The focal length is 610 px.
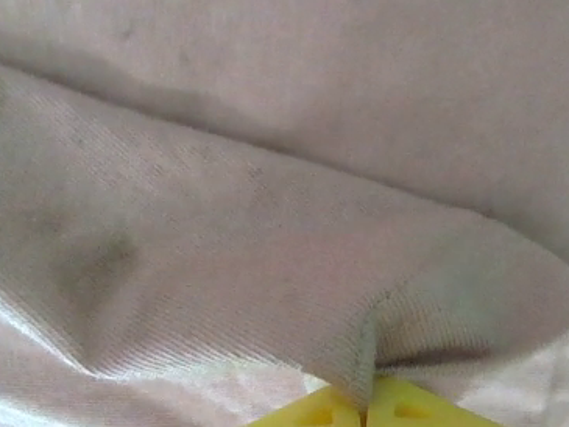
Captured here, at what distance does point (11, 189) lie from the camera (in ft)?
0.38

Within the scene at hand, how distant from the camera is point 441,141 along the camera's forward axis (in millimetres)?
112

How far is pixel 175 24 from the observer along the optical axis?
4.32 inches

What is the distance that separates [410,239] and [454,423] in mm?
37

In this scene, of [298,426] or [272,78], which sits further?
[272,78]

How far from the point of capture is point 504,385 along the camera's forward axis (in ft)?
0.43

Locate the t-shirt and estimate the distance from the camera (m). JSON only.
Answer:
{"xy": [370, 340], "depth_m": 0.092}

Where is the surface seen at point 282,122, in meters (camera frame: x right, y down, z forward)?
(0.000, -0.017, 0.115)

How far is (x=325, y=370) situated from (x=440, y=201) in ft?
0.15

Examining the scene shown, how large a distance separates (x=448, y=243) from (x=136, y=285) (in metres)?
0.06

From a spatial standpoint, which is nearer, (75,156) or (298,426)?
(298,426)

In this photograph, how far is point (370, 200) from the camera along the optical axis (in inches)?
4.42

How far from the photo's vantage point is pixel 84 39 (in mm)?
113

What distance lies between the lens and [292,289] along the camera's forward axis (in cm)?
10.2

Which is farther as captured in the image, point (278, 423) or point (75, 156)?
point (75, 156)

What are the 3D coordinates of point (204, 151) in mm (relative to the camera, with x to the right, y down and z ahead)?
(-14, -11, 114)

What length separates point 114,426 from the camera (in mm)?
149

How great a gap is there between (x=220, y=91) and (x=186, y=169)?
1.6cm
